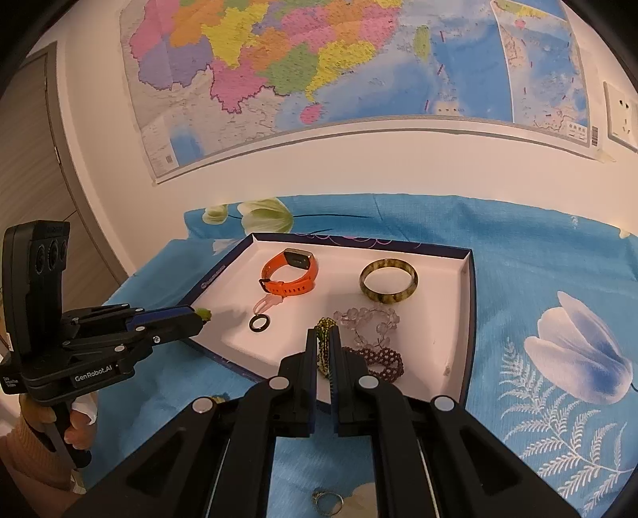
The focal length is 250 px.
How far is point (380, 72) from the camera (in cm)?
22.0
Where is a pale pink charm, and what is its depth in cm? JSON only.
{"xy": [266, 304], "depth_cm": 26.3}
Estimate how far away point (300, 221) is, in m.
0.40
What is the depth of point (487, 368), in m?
0.15
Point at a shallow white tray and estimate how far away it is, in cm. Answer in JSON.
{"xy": [465, 303], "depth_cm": 19.7}
